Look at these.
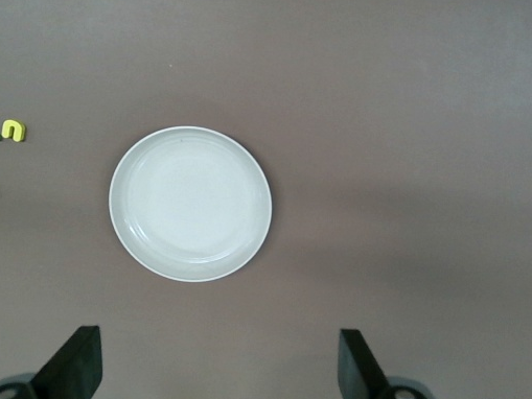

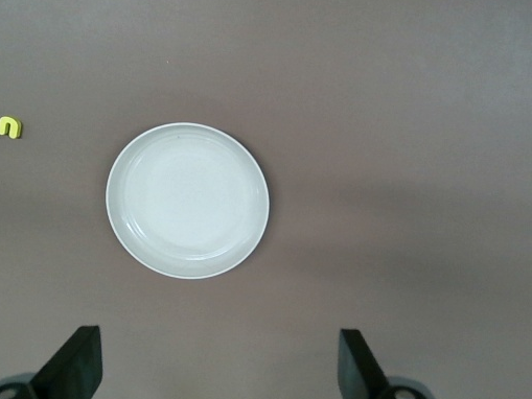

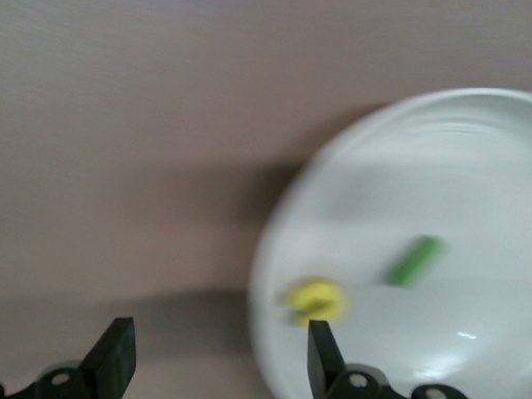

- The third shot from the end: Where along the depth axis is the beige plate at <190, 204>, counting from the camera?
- 51.2cm
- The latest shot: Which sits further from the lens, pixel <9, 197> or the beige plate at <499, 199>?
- The beige plate at <499, 199>
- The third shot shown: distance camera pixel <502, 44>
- 20.1cm
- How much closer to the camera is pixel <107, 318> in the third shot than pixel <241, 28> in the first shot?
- 25.2cm
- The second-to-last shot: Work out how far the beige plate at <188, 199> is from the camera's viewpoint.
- 51.0cm
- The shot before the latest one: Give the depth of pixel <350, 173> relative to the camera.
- 50.9cm
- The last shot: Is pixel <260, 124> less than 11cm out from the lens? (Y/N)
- N
